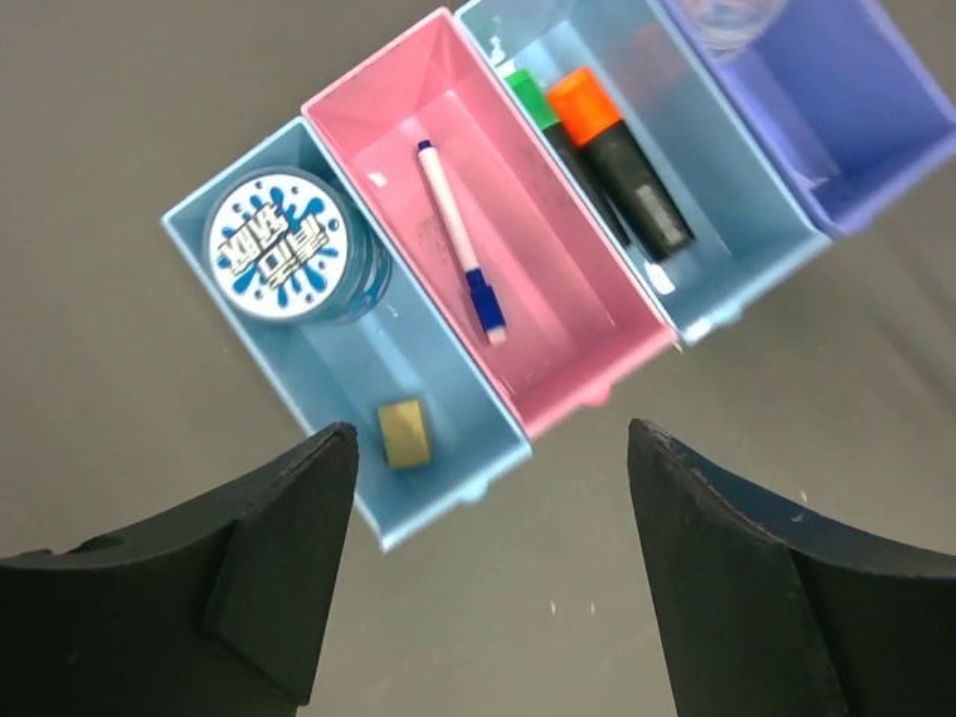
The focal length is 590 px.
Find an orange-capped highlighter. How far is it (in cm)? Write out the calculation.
Position in the image: (592, 120)
Endpoints: (565, 78), (676, 251)
Span in pixels = sqrt((676 - 565)^2 + (251 - 78)^2) = 206 px
Actual span ≈ 10.5 cm
Depth = focal length * actual span / span in pixels = 590 * 10.5 / 206 = 30.1 cm
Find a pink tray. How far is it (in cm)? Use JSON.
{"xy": [583, 321], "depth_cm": 31.0}
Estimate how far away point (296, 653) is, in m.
0.107
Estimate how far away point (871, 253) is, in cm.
31.5
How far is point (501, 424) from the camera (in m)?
0.308
